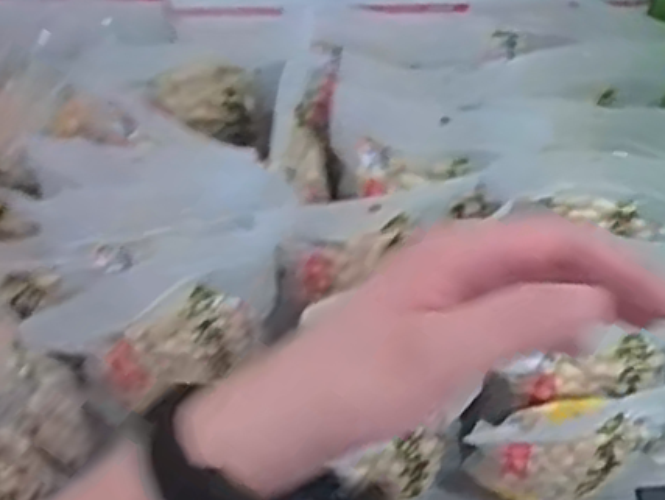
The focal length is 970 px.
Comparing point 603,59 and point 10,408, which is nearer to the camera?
point 10,408

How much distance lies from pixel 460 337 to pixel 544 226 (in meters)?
0.05

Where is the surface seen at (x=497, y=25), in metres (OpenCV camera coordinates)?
(0.137, -0.186, 0.788)

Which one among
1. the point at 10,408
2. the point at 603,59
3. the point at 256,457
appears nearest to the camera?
the point at 256,457

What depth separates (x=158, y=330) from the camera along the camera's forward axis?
69.3cm

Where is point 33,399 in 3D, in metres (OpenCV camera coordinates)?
(-0.204, 0.103, 0.689)

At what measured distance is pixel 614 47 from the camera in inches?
30.22

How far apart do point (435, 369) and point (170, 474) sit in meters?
0.11

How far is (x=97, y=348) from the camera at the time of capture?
690mm

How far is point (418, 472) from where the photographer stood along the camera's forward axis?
69.2cm

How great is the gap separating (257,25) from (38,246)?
25.3 cm

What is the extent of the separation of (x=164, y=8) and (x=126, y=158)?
150mm

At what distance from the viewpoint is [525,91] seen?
76.5cm

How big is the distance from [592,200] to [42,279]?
41.0cm

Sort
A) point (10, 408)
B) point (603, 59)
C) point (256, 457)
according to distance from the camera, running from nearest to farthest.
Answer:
1. point (256, 457)
2. point (10, 408)
3. point (603, 59)

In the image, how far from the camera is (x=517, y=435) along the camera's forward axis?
0.66m

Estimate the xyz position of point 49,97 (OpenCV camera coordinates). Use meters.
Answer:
(-0.221, -0.120, 0.781)

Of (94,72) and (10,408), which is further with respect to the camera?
(94,72)

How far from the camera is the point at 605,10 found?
775 mm

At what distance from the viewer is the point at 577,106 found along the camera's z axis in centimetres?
77.7

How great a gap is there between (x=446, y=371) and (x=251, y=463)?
80 mm

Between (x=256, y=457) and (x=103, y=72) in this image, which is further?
(x=103, y=72)

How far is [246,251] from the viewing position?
2.287 ft
